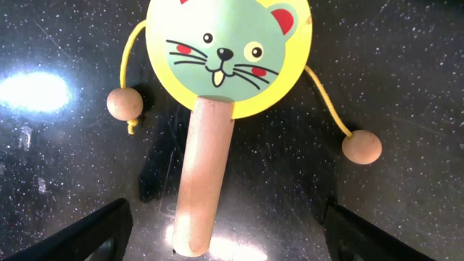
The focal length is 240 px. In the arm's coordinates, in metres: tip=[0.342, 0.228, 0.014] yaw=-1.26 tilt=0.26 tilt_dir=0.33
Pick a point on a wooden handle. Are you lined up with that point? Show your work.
Wooden handle: at (212, 122)
Where the gripper would land: (234, 194)
Error right in the picture ≈ -0.005 m
Error up in the picture ≈ 0.035 m
Picture right, in the arm's axes = (cos(yaw), sin(yaw)) = (cos(-1.26), sin(-1.26)) = (0.306, -0.952)
Picture up, in the arm's axes = (-sin(yaw), cos(yaw)) = (0.952, 0.306)
Move = error right · picture right + error up · picture up = -0.005 · (0.306, -0.952) + 0.035 · (0.952, 0.306) = (0.032, 0.015) m
Goal = tip + move = (0.342, 0.228) + (0.032, 0.015) = (0.374, 0.243) m
Length of the move = √(0.032² + 0.015²) = 0.035 m
Lined up (within 0.02 m)? 0.035 ≥ 0.02, so no
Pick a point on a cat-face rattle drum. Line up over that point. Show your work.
Cat-face rattle drum: at (229, 46)
Where the gripper would land: (234, 194)
Error right in the picture ≈ 0.001 m
Error up in the picture ≈ 0.061 m
Picture right, in the arm's axes = (cos(yaw), sin(yaw)) = (cos(-1.26), sin(-1.26)) = (0.306, -0.952)
Picture up, in the arm's axes = (-sin(yaw), cos(yaw)) = (0.952, 0.306)
Move = error right · picture right + error up · picture up = 0.001 · (0.306, -0.952) + 0.061 · (0.952, 0.306) = (0.058, 0.018) m
Goal = tip + move = (0.342, 0.228) + (0.058, 0.018) = (0.400, 0.246) m
Length of the move = √(0.058² + 0.018²) = 0.061 m
Lined up to begin with (within 0.02 m)? 0.061 ≥ 0.02, so no
